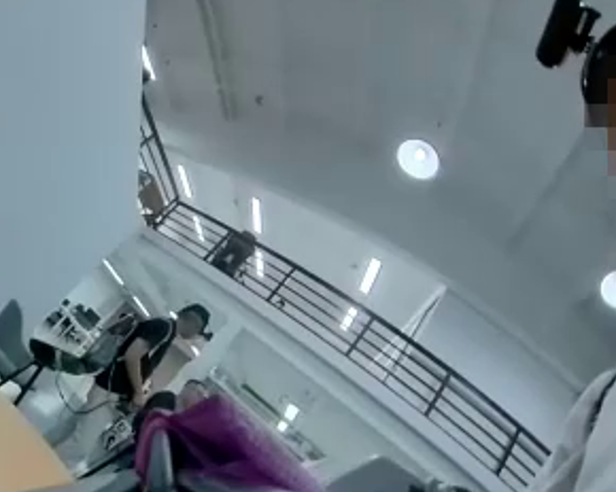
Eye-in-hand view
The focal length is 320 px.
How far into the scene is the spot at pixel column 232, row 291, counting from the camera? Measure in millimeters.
4467
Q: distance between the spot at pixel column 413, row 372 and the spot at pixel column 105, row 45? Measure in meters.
4.89
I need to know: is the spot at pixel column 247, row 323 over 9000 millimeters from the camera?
no
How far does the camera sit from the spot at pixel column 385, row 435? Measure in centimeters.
374
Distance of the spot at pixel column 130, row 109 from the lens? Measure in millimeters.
2367
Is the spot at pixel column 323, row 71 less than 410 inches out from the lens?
yes
